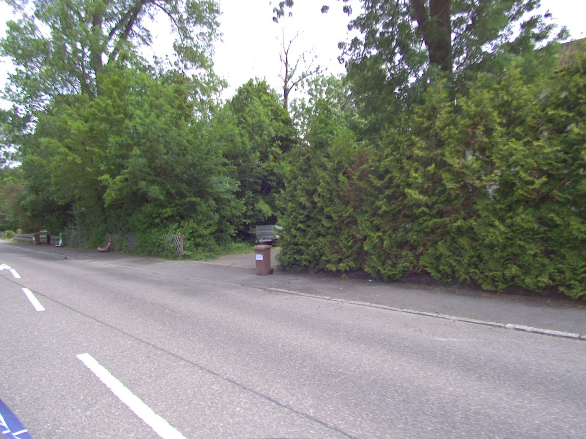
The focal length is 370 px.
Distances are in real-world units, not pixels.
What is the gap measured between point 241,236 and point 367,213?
16220 millimetres

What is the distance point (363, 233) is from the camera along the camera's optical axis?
9.82m

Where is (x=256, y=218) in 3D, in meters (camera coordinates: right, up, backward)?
(-2.56, 0.07, -25.14)

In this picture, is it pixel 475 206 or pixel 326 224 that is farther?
pixel 326 224

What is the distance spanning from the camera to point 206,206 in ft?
59.6

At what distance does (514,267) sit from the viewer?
302 inches

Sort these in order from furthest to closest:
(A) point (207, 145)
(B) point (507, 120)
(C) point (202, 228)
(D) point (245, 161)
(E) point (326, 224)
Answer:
(D) point (245, 161), (A) point (207, 145), (C) point (202, 228), (E) point (326, 224), (B) point (507, 120)

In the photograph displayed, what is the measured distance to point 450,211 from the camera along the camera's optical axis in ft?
28.6

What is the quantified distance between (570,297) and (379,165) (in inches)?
193

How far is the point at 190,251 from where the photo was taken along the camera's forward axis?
1711 centimetres

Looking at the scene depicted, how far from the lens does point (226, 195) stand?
21.7 metres

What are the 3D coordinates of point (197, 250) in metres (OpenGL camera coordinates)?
(-4.64, -1.47, -17.59)

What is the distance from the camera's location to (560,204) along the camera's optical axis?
7.20m

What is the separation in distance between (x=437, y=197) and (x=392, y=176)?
50.2 inches

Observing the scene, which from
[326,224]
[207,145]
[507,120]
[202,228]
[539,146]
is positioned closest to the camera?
[539,146]

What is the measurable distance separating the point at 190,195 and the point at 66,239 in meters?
14.5

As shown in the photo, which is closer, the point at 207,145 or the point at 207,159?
the point at 207,159

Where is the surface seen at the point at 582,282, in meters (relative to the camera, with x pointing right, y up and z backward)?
(5.30, -1.12, -6.90)

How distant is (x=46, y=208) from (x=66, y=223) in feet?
5.89

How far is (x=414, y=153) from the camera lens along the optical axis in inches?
364

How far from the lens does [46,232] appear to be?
3457 centimetres

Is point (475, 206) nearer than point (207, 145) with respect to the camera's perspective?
Yes

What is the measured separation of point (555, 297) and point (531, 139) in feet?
10.1
